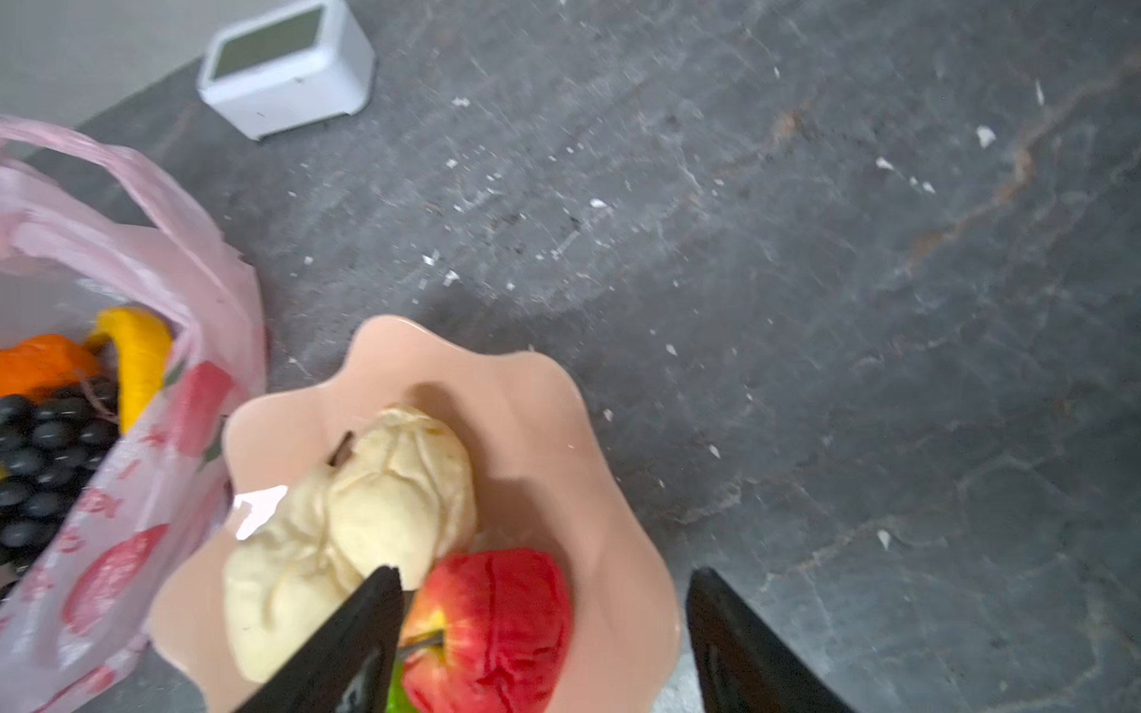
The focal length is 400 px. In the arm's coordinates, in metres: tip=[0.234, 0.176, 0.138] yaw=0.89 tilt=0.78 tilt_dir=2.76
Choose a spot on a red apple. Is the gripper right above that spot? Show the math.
Red apple: at (489, 598)
Going straight down, the gripper lands at: (601, 529)
Gap right in the image ≈ -0.040 m
Gap up in the image ≈ -0.021 m
Image right, in the arm's axes = (cos(yaw), sin(yaw)) = (cos(0.89), sin(0.89)) = (0.629, 0.777)
Image up, in the arm's axes = (-sin(yaw), cos(yaw)) = (-0.777, 0.629)
Move = gap right × image right + gap up × image up = -0.040 × (0.629, 0.777) + (-0.021) × (-0.777, 0.629) = (-0.009, -0.044) m
Target = tip + move = (0.234, 0.176) + (-0.009, -0.044) = (0.225, 0.132) m
Length of the move = √((-0.009)² + (-0.044)²) = 0.045 m
Lined up (within 0.02 m)? 0.045 ≥ 0.02, so no
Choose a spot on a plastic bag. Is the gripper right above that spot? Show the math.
Plastic bag: at (152, 501)
Going straight down, the gripper lands at: (601, 529)
Gap right in the image ≈ -0.241 m
Gap up in the image ≈ 0.011 m
Image right, in the arm's axes = (cos(yaw), sin(yaw)) = (cos(0.89), sin(0.89)) = (0.629, 0.777)
Image up, in the arm's axes = (-sin(yaw), cos(yaw)) = (-0.777, 0.629)
Move = gap right × image right + gap up × image up = -0.241 × (0.629, 0.777) + 0.011 × (-0.777, 0.629) = (-0.160, -0.180) m
Target = tip + move = (0.234, 0.176) + (-0.160, -0.180) = (0.074, -0.004) m
Length of the move = √((-0.160)² + (-0.180)²) = 0.241 m
Lined up (within 0.02 m)? 0.241 ≥ 0.02, so no
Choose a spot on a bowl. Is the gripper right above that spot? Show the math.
Bowl: at (508, 399)
Going straight down, the gripper lands at: (601, 529)
Gap right in the image ≈ -0.044 m
Gap up in the image ≈ 0.058 m
Image right, in the arm's axes = (cos(yaw), sin(yaw)) = (cos(0.89), sin(0.89)) = (0.629, 0.777)
Image up, in the arm's axes = (-sin(yaw), cos(yaw)) = (-0.777, 0.629)
Move = gap right × image right + gap up × image up = -0.044 × (0.629, 0.777) + 0.058 × (-0.777, 0.629) = (-0.073, 0.002) m
Target = tip + move = (0.234, 0.176) + (-0.073, 0.002) = (0.161, 0.178) m
Length of the move = √((-0.073)² + 0.002²) = 0.073 m
Lined up (within 0.02 m)? 0.073 ≥ 0.02, so no
